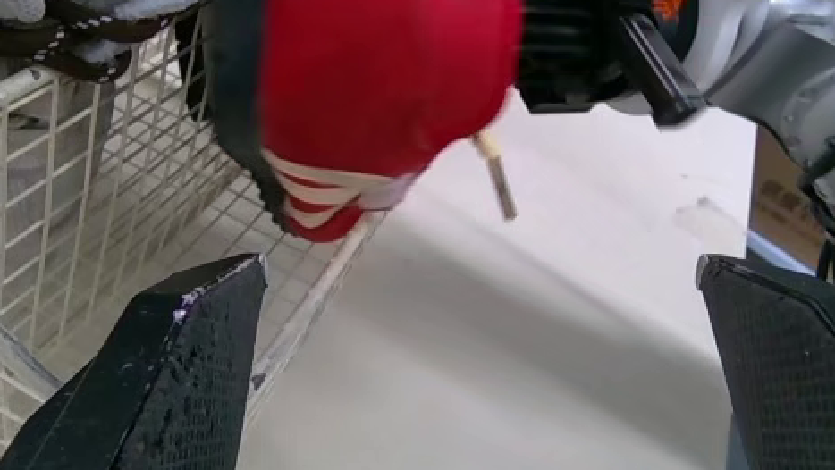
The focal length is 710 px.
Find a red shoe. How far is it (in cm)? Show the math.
Location: (376, 61)
Edge pixels: (211, 64), (499, 108)
Apparent size = sqrt((499 - 211)^2 + (108 - 64)^2) = 291 px
Actual size: about 6.5 cm
Depth = focal length * actual size / apparent size = 710 * 6.5 / 291 = 15.9 cm
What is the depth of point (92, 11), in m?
0.12
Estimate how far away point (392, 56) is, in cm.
14.6
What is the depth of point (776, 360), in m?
0.08
